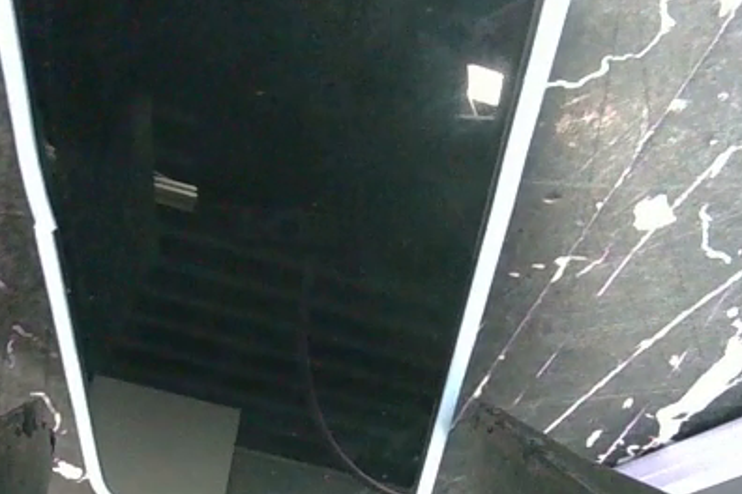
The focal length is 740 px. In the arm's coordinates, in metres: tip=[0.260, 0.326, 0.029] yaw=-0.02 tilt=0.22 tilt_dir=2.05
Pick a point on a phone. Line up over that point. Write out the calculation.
Phone: pixel (276, 73)
Spot straight below the gripper: (259, 399)
Gap right in the image: about 0.003 m
Gap up in the image: about 0.069 m
Image right, in the arm's axes = (cos(yaw), sin(yaw)) = (cos(-0.02), sin(-0.02)) = (1.000, -0.020)
Image up, in the arm's axes = (-sin(yaw), cos(yaw)) = (0.020, 1.000)
Move = gap right * image right + gap up * image up = 0.003 * (1.000, -0.020) + 0.069 * (0.020, 1.000) = (0.004, 0.069) m
Target = tip + move = (0.260, 0.326) + (0.004, 0.069) = (0.264, 0.395) m
Distance to move = sqrt(0.004^2 + 0.069^2) = 0.069 m
Lined up already (within 0.02 m)? 0.069 >= 0.02, so no
